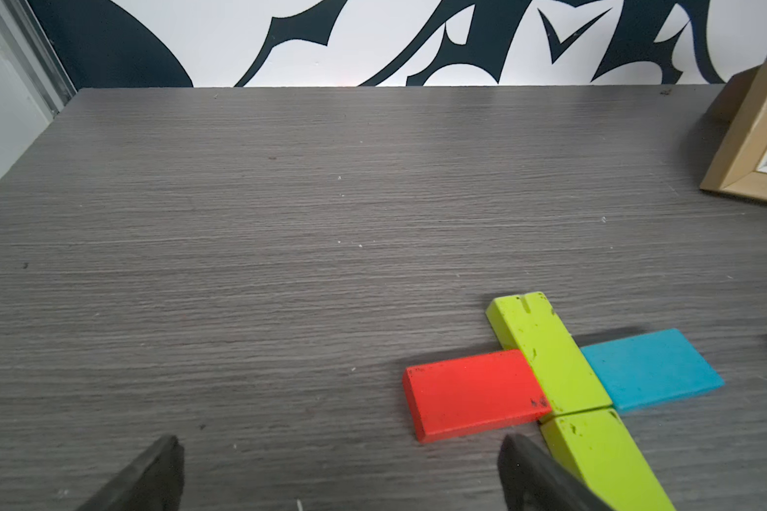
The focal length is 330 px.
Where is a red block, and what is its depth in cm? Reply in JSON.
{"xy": [473, 400], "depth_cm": 15.3}
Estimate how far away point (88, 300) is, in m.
0.200
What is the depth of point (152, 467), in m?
0.081
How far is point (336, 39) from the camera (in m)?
0.363
